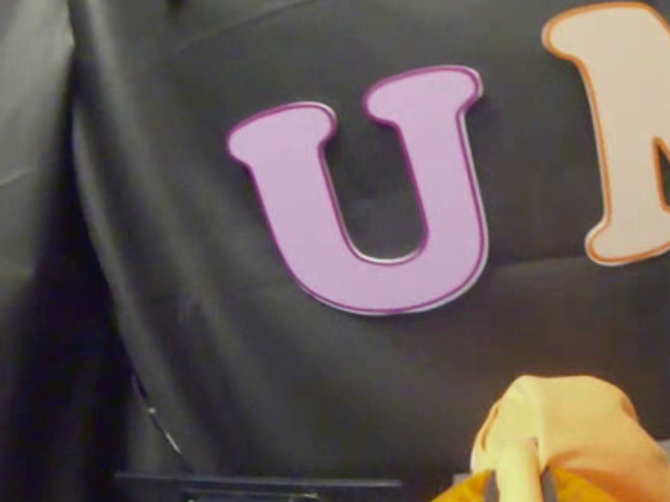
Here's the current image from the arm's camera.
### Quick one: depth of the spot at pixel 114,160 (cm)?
approximately 65.6 centimetres

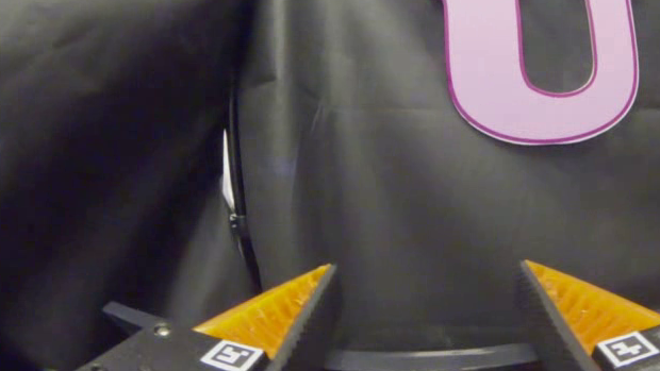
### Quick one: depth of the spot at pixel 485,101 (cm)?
approximately 35.0 centimetres

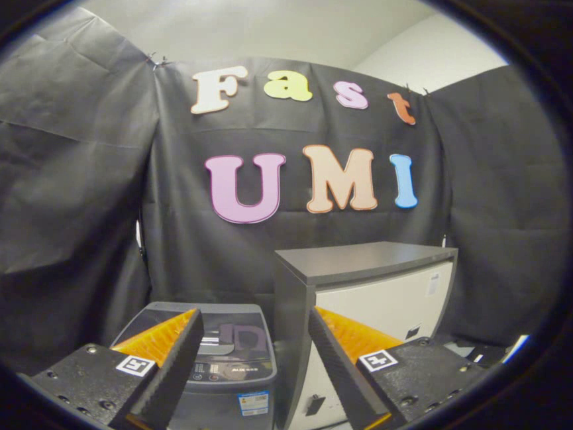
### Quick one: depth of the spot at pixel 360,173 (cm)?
approximately 84.9 centimetres

